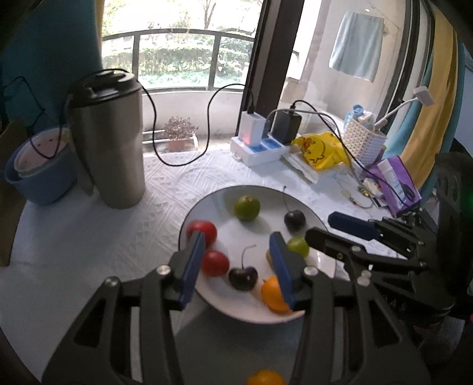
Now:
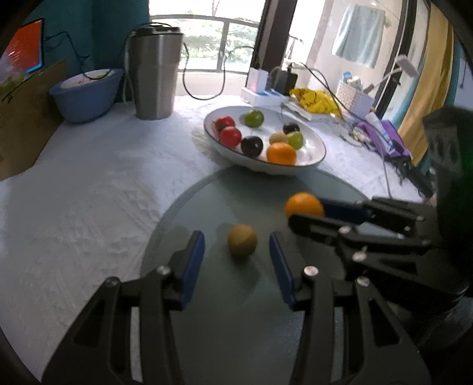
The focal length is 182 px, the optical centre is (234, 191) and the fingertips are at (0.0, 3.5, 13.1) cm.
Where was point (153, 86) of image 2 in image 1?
[111, 175]
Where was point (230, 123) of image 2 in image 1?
[212, 235]
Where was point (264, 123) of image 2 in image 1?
[260, 212]
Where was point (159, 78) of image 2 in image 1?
[116, 166]
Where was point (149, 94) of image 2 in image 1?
[109, 184]
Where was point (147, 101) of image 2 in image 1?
[109, 191]
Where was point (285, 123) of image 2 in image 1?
[287, 213]
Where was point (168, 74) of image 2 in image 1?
[128, 156]
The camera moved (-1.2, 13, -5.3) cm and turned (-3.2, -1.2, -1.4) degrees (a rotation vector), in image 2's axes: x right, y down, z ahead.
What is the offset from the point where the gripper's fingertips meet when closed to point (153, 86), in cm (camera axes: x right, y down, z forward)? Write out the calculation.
Same point in image 1: (111, 175)
Lens distortion: too large to triangulate
Depth ≈ 22.8 cm
Right of the camera ≈ -12.7 cm
Down from the camera ≈ -16.4 cm
Offset = (right, down, depth) - fingertips = (-12.7, -16.4, 22.8) - (0.0, 3.5, 13.1) = (-12.7, -19.9, 9.7) cm
If I closed now, would that point be between the fingertips? no
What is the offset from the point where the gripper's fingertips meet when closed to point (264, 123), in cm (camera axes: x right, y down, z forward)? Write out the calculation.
Same point in image 1: (260, 212)
Lens distortion: small
Without the rotation = (260, 212) rotated by (3.2, 1.2, 1.4) degrees = (263, 202)
Shift in y = 202 - 123 = 79 px
Pixels from centre = 202 - 191 = 11 px
Depth = (focal length × move down - pixels from centre × move ahead) / shift = (182 × 13 - 11 × (-5.3)) / 79 = (2366 - (-58.3)) / 79 = 2424.3 / 79 = 30.7 cm
Right of the camera ≈ 5.3 cm
Down from the camera ≈ -12.2 cm
Offset = (right, down, depth) - fingertips = (5.3, -12.2, 30.7) - (0.0, 3.5, 13.1) = (5.3, -15.7, 17.6) cm
If I closed now, would that point be between the fingertips? no
